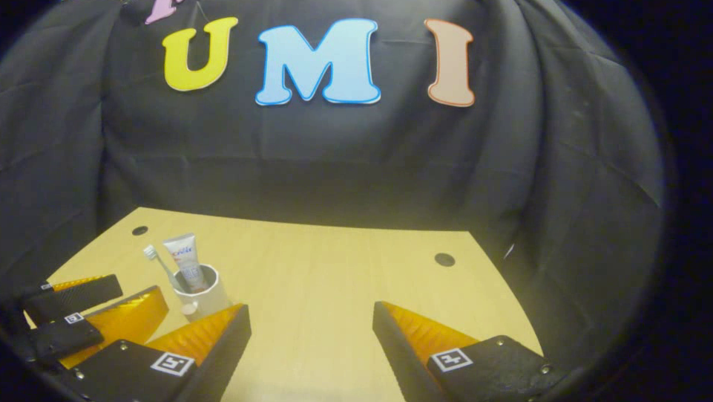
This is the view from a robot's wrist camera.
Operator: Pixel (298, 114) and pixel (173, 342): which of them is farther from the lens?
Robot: Pixel (298, 114)
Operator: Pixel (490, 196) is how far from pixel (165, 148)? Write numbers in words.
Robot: One thousand ninety-three millimetres
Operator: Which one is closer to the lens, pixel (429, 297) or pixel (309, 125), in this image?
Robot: Pixel (429, 297)
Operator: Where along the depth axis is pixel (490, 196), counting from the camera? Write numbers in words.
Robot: Six hundred seventy-six millimetres
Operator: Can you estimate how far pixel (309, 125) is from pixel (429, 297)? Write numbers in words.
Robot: Five hundred forty-nine millimetres
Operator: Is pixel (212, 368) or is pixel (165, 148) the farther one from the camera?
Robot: Pixel (165, 148)
